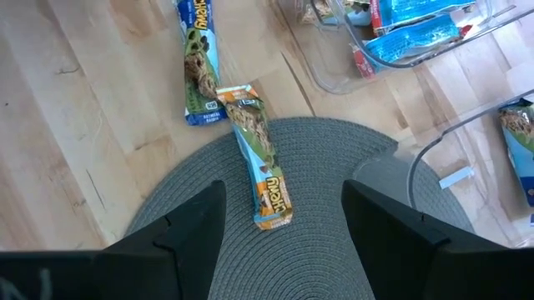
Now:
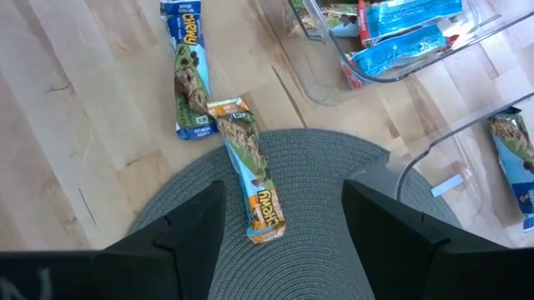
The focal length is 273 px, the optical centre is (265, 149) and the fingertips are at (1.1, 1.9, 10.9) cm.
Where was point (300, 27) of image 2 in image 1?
[314, 12]
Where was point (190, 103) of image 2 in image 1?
[200, 88]
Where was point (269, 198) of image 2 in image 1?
[277, 185]
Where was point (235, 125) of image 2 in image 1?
[245, 111]
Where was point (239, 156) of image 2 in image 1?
[247, 142]
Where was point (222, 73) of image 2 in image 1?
[232, 60]
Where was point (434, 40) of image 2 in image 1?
[446, 30]
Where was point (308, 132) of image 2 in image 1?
[317, 120]
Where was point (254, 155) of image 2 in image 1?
[263, 142]
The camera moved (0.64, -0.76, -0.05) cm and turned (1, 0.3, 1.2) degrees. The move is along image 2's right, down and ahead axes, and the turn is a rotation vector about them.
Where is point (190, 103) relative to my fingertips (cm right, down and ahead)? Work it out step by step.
In image 1: (200, 88)
Lens distortion: small
Corrected for the turn = (200, 88) rotated by (-1, -0.3, -1.2) degrees = (198, 94)
Disparity in y = 94 - 103 = -9 px, too small to triangulate
Estimated depth ≈ 24.2 cm
Right of the camera = (x - centre x) × depth / focal length = (190 - 265) × 24.2 / 273 = -6.6 cm
Down from the camera = (y - centre y) × depth / focal length = (103 - 149) × 24.2 / 273 = -4.1 cm
Offset = (right, down, depth) - fingertips = (-6.6, -4.1, 24.2) - (1.1, 1.9, 10.9) = (-7.7, -6.0, 13.3) cm
Between the fingers? no
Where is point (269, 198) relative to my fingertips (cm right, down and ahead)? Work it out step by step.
In image 1: (277, 185)
Lens distortion: small
Corrected for the turn = (277, 185) rotated by (-1, -0.3, -1.2) degrees = (276, 190)
Disparity in y = 190 - 198 = -8 px, too small to triangulate
Estimated depth ≈ 24.2 cm
Right of the camera = (x - centre x) × depth / focal length = (269 - 265) × 24.2 / 273 = 0.4 cm
Down from the camera = (y - centre y) × depth / focal length = (198 - 149) × 24.2 / 273 = 4.3 cm
Offset = (right, down, depth) - fingertips = (0.4, 4.3, 24.2) - (1.1, 1.9, 10.9) = (-0.7, 2.4, 13.3) cm
Between the fingers? no
